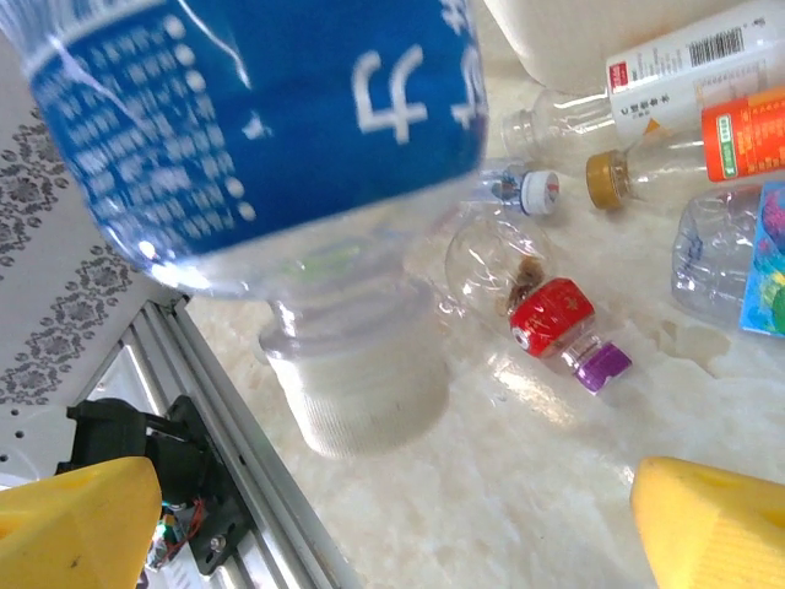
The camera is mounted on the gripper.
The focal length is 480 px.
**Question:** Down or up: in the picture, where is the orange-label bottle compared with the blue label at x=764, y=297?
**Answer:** Up.

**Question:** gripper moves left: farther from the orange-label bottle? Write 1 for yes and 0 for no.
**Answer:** 1

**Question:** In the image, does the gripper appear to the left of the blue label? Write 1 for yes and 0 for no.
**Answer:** 1

